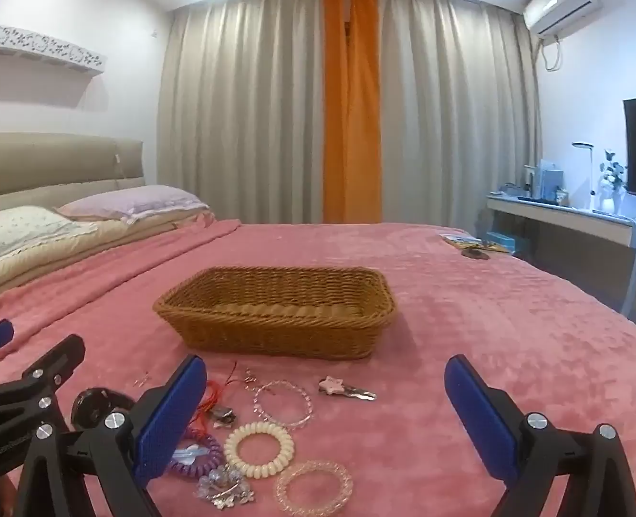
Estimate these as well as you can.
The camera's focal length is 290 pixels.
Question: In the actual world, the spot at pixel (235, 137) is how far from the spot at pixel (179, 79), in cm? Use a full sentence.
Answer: The distance from the spot at pixel (235, 137) to the spot at pixel (179, 79) is 82.4 centimeters.

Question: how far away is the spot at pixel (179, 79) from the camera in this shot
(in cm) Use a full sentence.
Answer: Relative to the camera, the spot at pixel (179, 79) sits at a depth of 193.0 centimeters.

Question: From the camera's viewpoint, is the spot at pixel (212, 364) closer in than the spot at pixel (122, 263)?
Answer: Yes.

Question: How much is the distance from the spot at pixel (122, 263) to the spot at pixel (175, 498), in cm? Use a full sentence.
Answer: The Euclidean distance from the spot at pixel (122, 263) to the spot at pixel (175, 498) measures 76.0 centimeters.

